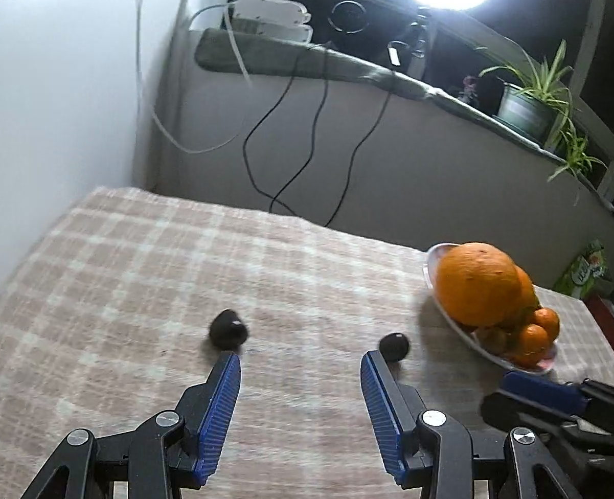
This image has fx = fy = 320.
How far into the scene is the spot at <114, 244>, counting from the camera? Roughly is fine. 24 centimeters
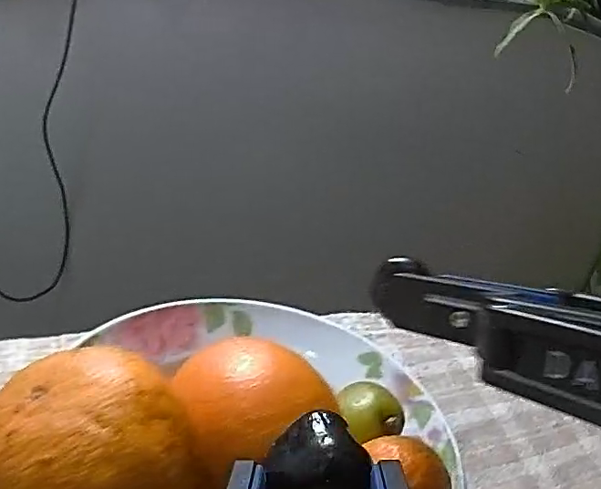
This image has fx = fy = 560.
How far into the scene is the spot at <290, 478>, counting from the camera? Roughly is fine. 11 centimeters
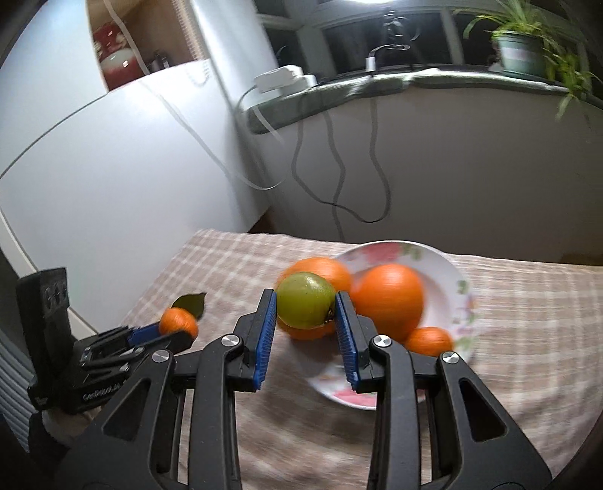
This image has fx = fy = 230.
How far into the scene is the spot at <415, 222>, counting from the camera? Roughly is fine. 55 centimeters
